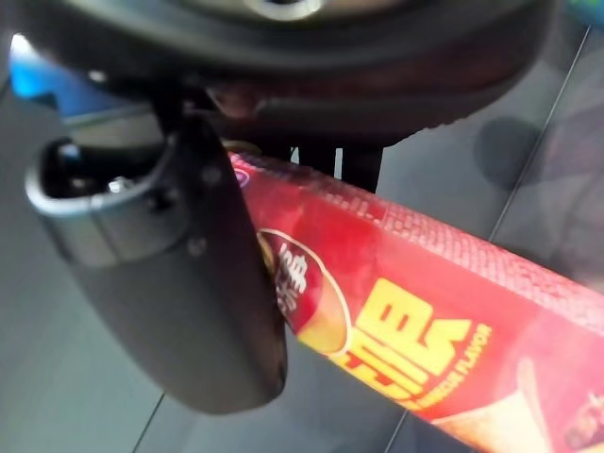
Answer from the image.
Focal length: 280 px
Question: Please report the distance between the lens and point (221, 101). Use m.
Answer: Looks like 0.050m.

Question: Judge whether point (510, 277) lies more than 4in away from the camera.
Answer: Nope.

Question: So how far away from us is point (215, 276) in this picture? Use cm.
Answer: Somewhere near 6.0cm.

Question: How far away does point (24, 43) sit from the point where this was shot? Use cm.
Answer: 4.4cm from the camera.

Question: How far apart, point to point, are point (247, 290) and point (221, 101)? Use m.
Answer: ~0.040m

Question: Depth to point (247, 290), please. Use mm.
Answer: I'd estimate 67mm.

